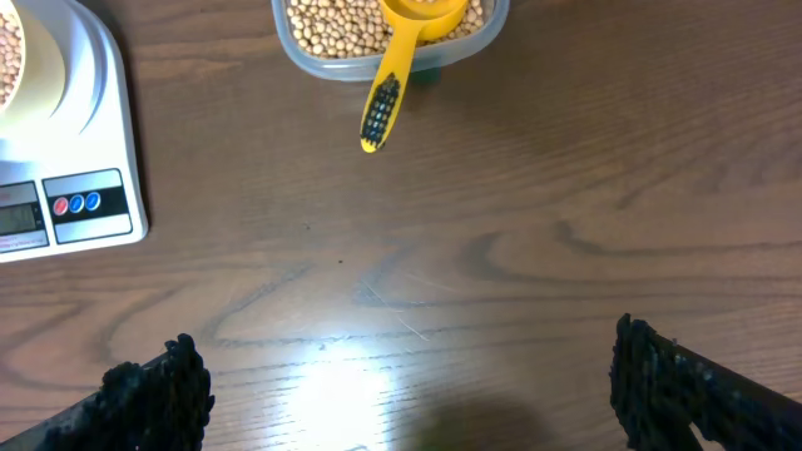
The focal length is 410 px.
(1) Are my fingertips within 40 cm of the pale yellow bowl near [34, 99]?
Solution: yes
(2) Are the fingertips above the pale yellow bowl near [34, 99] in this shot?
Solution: No.
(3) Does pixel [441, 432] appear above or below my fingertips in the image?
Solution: In the image, pixel [441, 432] is below the fingertips.
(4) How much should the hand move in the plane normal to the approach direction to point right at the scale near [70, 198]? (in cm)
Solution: To line the gripper up with the scale near [70, 198] in its own frame, it should move 26.8 cm to the left and 4.7 cm down.
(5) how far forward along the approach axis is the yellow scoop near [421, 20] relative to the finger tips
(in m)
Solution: 0.226 m.
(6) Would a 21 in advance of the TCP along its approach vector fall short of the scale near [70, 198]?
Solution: no
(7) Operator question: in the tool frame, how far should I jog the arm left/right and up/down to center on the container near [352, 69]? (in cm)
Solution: It's 3.1 cm to the left and 5.2 cm up in the gripper's frame.
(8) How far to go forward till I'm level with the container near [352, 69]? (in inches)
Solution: Approx. 8.6 in.
